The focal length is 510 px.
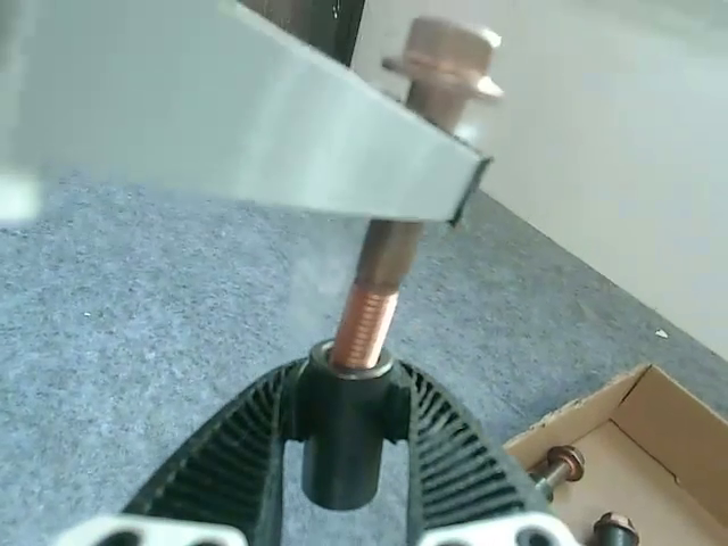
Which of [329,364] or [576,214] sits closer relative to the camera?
[329,364]

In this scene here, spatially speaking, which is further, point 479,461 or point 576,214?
point 576,214

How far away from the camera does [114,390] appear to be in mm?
261

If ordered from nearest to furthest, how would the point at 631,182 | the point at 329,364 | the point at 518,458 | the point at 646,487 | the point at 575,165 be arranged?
1. the point at 329,364
2. the point at 518,458
3. the point at 646,487
4. the point at 631,182
5. the point at 575,165

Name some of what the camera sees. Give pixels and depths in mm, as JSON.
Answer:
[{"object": "black cylindrical sleeve", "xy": [339, 455], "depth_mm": 114}]

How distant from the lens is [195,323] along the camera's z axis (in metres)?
0.313

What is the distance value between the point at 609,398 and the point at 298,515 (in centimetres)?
18.5

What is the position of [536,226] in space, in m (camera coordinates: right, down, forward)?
(0.170, -0.050, 0.549)

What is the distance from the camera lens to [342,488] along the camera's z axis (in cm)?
11.8

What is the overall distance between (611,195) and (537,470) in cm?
29.9

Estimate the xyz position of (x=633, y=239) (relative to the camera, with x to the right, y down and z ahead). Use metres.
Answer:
(0.233, -0.031, 0.470)

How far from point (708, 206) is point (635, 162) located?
0.071 metres

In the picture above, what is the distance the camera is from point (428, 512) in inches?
3.17

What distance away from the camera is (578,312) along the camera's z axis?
17.12 inches

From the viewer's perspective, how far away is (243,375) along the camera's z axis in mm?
289

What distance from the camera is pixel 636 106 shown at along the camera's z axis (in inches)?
17.57

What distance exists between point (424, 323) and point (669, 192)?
248mm

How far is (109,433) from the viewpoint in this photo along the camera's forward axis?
241 mm
